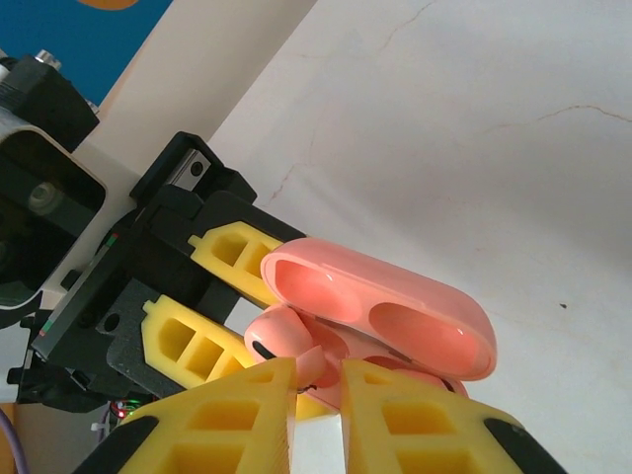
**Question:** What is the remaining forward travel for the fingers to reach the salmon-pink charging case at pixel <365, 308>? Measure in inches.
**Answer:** I'd say 0.3 in.

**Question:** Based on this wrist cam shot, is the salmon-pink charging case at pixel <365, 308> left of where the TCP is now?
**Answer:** nope

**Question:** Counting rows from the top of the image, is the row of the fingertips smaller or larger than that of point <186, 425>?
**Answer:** The row number is smaller for the fingertips.

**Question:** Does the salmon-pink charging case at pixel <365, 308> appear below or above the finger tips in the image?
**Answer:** The salmon-pink charging case at pixel <365, 308> appears above the finger tips in the image.

